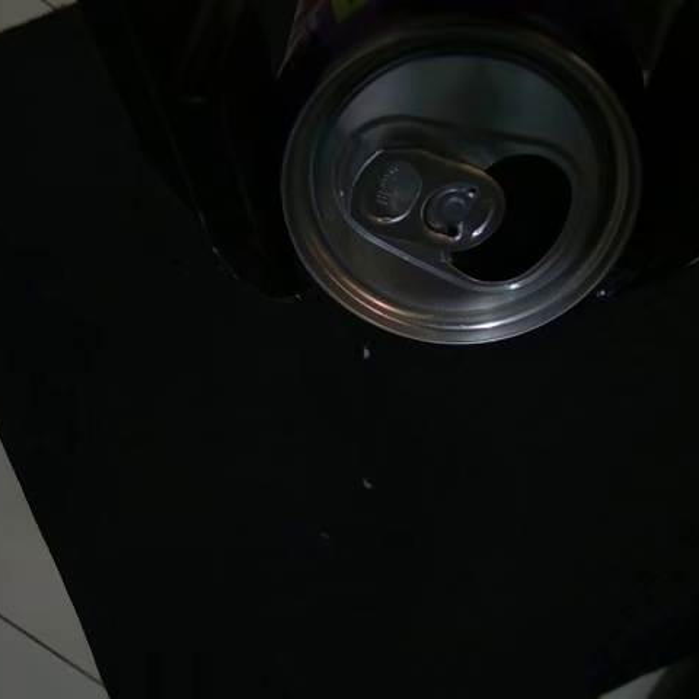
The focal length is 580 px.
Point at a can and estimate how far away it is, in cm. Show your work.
Pixel: (462, 168)
Edges: (283, 171), (640, 171)
Size in the image = 640 − 283 = 357 px
Physical size ≈ 4.9 cm
Depth = focal length × physical size / size in the image = 580 × 4.9 / 357 = 8.0 cm
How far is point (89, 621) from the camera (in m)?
0.626
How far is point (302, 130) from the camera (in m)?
0.075
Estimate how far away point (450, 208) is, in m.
0.085
